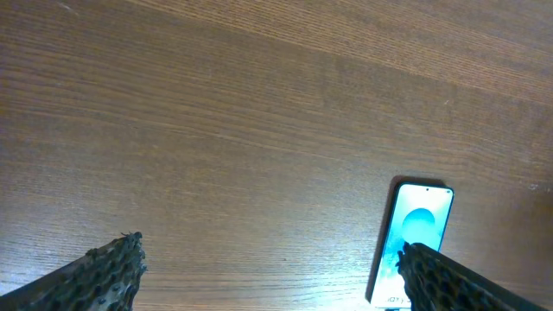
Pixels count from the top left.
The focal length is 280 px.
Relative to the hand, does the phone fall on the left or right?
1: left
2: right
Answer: 2
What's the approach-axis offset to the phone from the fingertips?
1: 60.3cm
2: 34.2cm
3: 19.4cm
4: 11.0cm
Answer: 3
